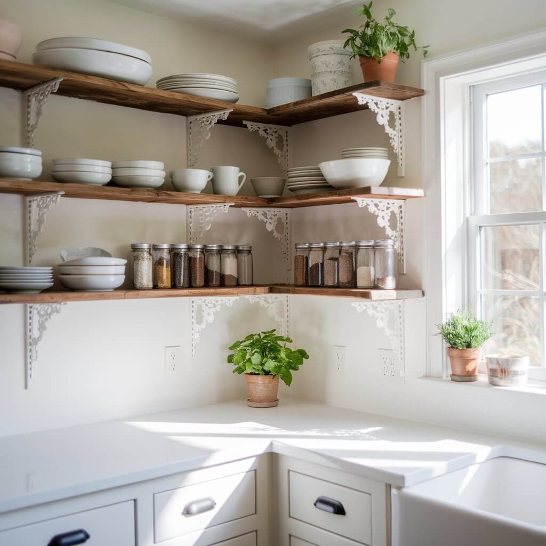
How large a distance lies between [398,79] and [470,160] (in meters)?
0.42

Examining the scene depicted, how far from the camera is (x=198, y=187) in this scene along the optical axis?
241cm

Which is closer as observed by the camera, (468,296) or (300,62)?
(468,296)

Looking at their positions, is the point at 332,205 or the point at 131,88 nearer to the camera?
the point at 131,88

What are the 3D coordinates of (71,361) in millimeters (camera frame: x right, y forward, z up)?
(-727, 2324, -319)

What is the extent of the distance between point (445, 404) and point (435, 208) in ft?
2.29

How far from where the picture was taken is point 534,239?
2193 mm

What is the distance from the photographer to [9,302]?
6.33 ft

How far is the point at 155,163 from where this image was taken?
2252 mm

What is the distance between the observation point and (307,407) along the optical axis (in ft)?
8.75

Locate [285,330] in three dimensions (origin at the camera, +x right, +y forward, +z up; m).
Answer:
(0.06, 2.93, -0.26)

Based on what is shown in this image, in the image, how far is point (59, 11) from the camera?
7.57 ft

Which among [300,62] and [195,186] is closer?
[195,186]

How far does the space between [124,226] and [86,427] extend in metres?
0.75

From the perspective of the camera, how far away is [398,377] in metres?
2.45

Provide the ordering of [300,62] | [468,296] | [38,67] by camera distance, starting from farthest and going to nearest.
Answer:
[300,62] > [468,296] > [38,67]

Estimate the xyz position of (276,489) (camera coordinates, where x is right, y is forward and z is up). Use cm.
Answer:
(1, 213, -72)

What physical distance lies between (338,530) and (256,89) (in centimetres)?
191

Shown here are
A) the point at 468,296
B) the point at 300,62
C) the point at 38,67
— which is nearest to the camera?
the point at 38,67

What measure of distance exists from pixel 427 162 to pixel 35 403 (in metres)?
1.63

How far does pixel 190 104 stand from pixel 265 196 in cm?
48

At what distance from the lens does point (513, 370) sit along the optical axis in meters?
2.11

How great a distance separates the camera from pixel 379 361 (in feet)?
8.29
